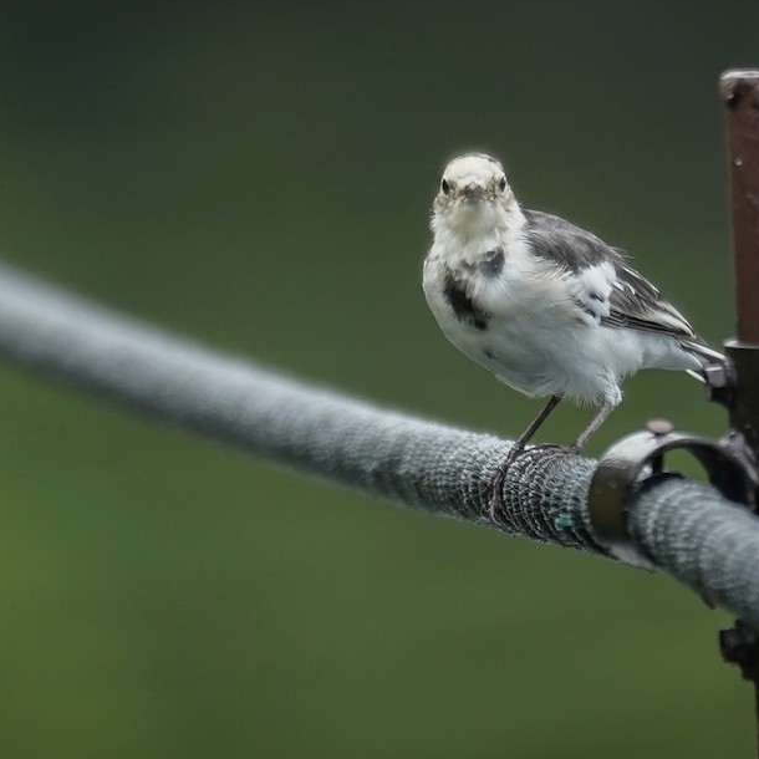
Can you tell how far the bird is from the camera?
1.013 metres.
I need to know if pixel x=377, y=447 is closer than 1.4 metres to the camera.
Yes.
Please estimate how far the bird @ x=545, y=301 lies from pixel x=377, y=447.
0.180 metres.
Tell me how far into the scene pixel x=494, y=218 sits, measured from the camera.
1.029 metres.
